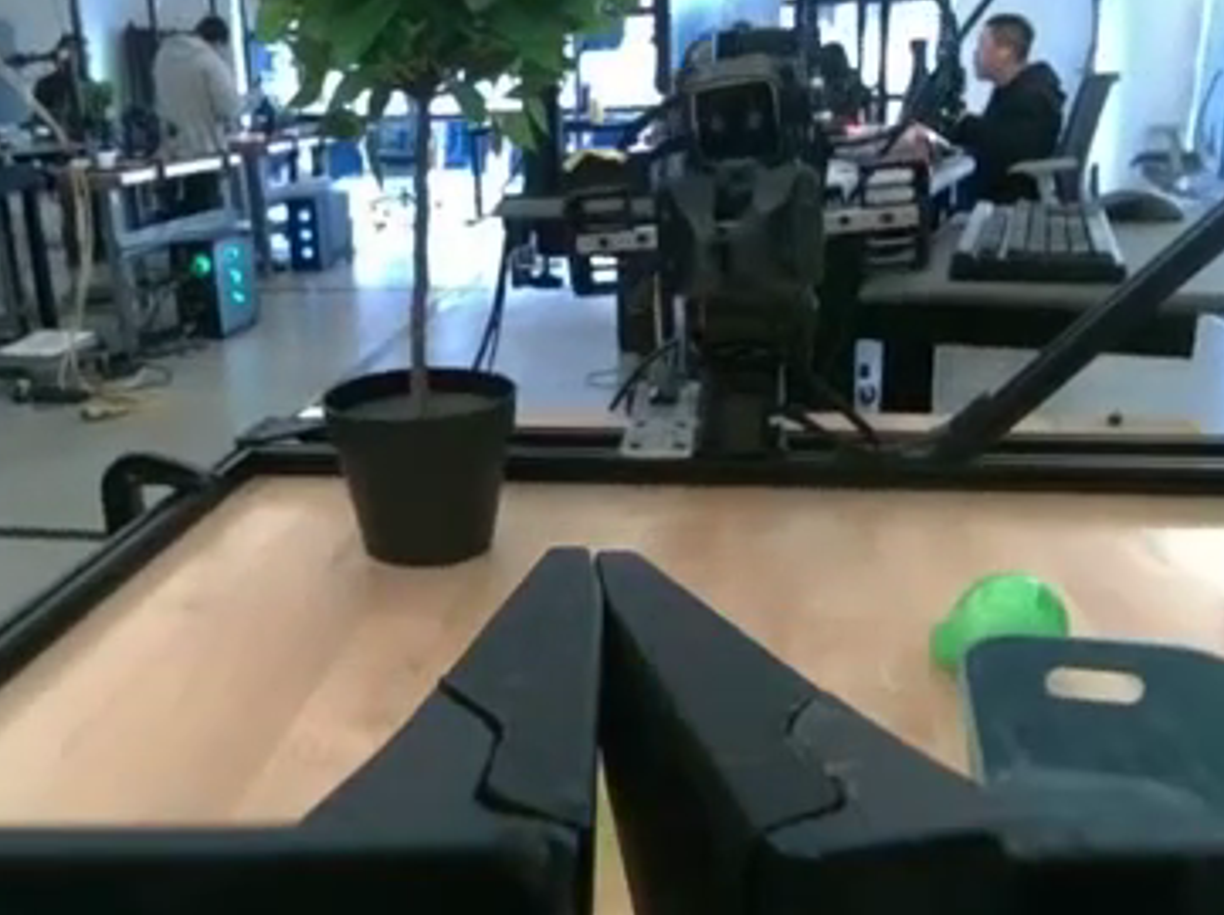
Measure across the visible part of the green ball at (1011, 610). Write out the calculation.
Actual size ≈ 5.9 cm
Endpoints: (933, 635), (1059, 595)
Size in pixels = √((1059 − 933)² + (635 − 595)²) = 132 px
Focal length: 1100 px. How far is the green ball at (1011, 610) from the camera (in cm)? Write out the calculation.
Distance from the camera = focal length × actual size / size in pixels = 1100 × 5.9 / 132 = 49.2 cm
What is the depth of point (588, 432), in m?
0.86
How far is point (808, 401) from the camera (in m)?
0.83
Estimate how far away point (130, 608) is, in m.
0.63
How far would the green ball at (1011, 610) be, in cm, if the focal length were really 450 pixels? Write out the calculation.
Distance from the camera = focal length × actual size / size in pixels = 450 × 5.9 / 132 = 20.1 cm
